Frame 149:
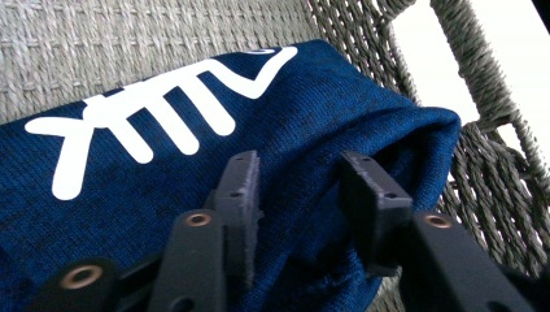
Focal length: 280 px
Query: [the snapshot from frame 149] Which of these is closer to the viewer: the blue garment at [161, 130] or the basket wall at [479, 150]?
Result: the blue garment
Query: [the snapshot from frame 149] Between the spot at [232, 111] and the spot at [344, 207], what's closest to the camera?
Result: the spot at [344, 207]
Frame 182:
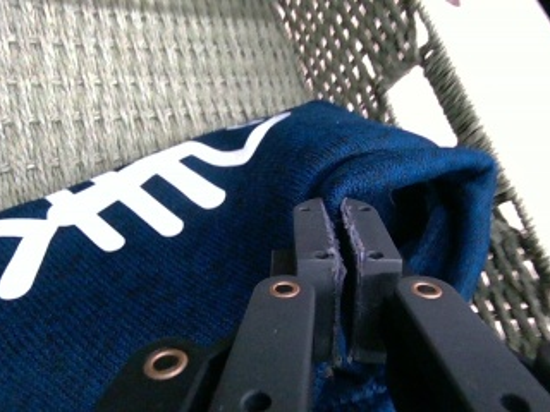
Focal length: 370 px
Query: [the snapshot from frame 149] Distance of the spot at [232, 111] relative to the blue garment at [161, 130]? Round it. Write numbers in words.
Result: three centimetres
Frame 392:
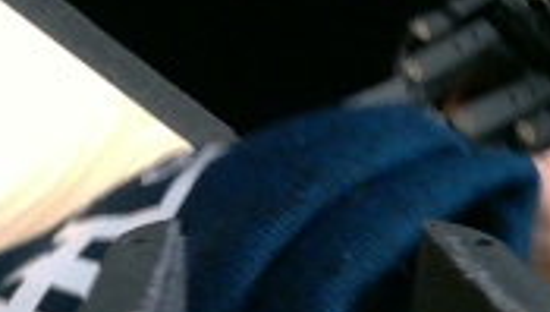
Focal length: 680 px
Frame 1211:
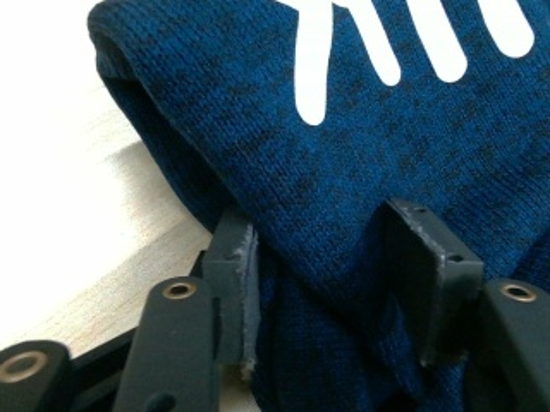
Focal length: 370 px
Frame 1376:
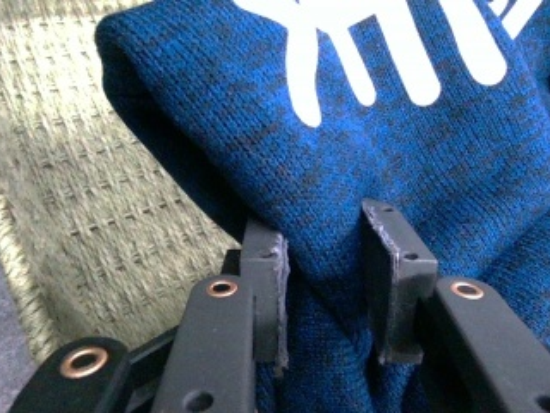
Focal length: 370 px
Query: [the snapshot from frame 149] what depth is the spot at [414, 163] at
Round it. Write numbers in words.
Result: twelve centimetres
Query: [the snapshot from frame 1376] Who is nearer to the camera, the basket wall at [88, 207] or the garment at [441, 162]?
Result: the garment
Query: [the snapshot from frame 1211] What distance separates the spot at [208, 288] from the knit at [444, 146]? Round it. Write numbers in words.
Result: nine centimetres
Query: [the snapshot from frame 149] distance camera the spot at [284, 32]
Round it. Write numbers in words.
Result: twenty-four centimetres
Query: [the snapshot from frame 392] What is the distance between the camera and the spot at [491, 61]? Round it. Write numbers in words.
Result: twenty-seven centimetres
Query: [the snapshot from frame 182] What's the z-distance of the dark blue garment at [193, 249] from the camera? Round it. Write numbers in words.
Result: sixteen centimetres
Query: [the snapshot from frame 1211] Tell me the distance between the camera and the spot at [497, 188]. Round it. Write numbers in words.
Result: twelve centimetres
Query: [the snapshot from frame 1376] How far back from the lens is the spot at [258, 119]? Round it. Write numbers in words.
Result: eight centimetres
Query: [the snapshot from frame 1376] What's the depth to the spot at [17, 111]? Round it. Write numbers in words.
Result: twenty-five centimetres
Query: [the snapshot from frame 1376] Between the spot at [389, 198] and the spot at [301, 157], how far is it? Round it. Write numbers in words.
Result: four centimetres
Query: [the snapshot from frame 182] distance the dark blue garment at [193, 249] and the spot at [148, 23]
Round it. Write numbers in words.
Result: eighteen centimetres
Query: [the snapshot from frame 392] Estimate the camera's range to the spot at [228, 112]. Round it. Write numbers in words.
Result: one hundred forty-three centimetres
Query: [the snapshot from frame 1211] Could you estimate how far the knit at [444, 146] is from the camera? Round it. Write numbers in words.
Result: eleven centimetres
